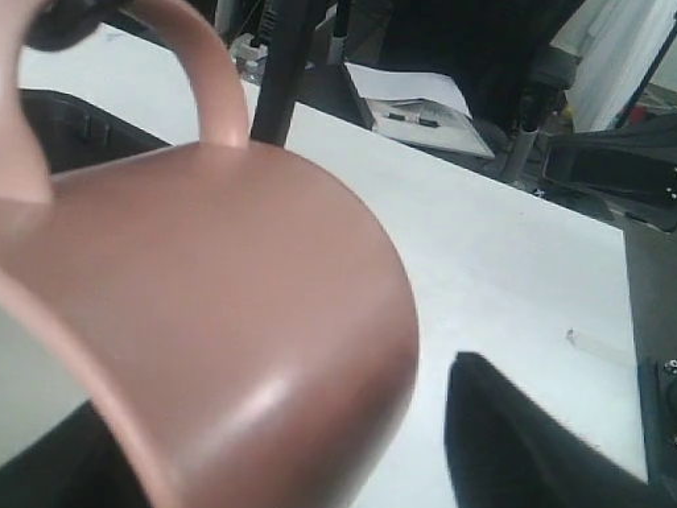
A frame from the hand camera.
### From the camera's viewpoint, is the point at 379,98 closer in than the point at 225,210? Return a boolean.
False

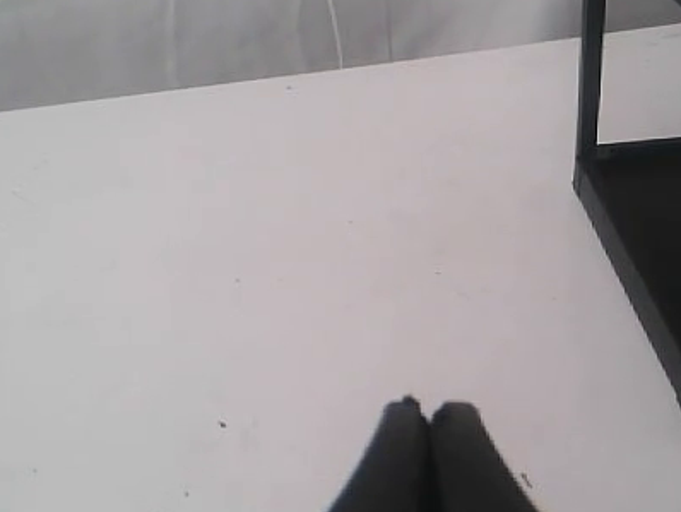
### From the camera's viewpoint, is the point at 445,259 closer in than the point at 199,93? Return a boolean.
True

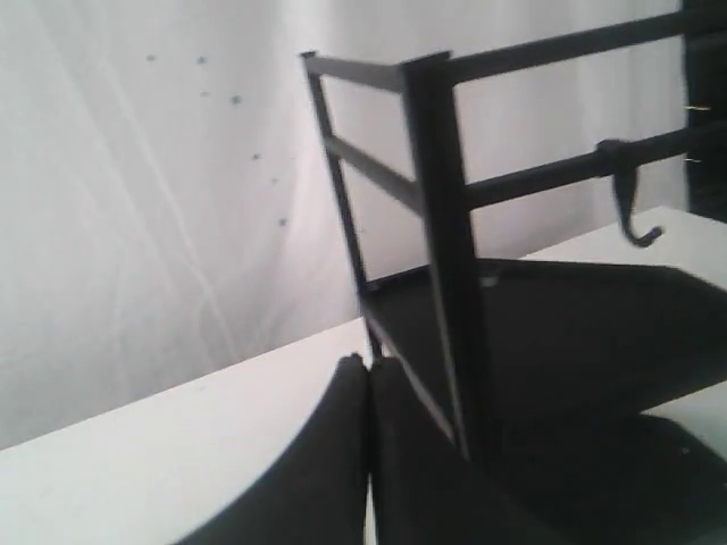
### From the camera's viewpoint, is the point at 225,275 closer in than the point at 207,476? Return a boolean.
False

